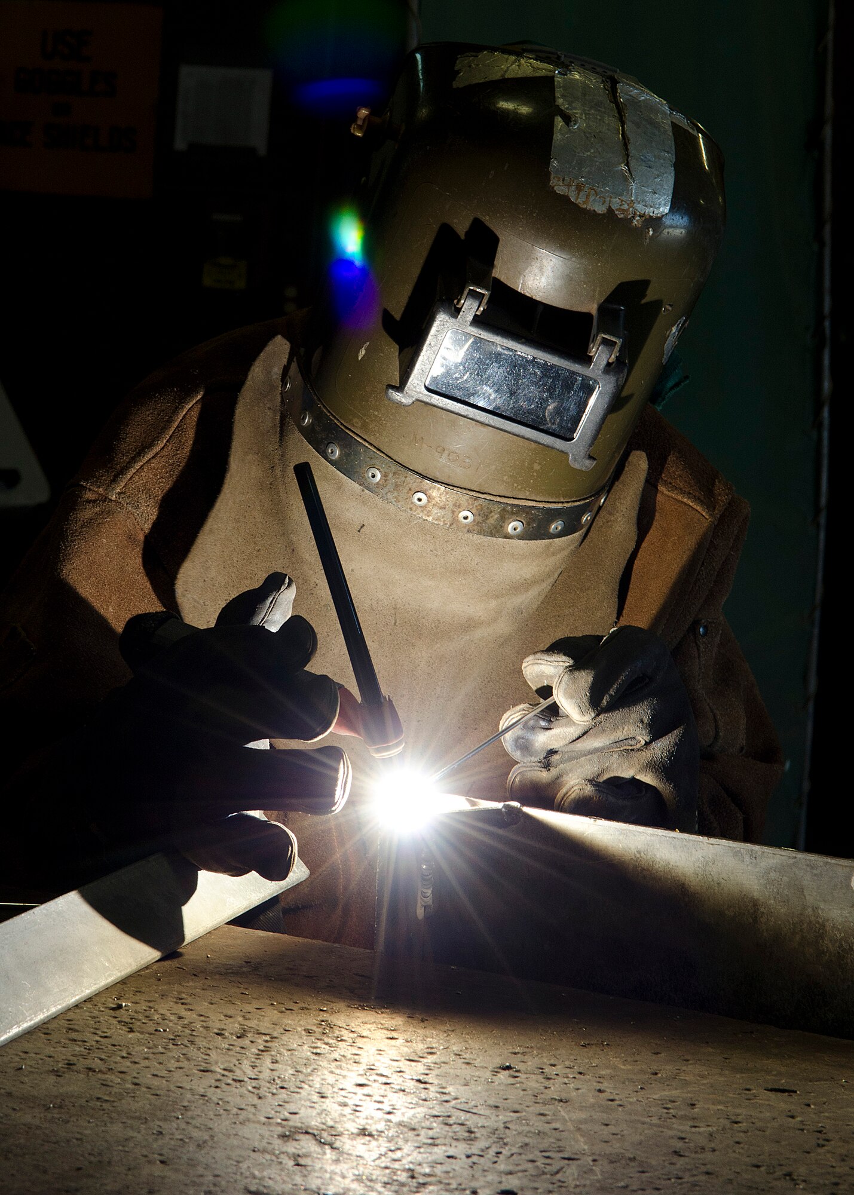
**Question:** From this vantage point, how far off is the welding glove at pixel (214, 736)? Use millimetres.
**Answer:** 799 mm

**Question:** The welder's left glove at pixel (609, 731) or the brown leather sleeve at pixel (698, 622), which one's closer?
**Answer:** the welder's left glove

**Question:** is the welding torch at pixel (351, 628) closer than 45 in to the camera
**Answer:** yes

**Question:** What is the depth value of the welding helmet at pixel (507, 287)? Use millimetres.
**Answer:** 794 mm

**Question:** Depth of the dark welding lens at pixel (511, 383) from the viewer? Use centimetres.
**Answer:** 79.8 cm

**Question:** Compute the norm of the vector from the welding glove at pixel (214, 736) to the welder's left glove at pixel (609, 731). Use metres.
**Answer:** 0.260 m

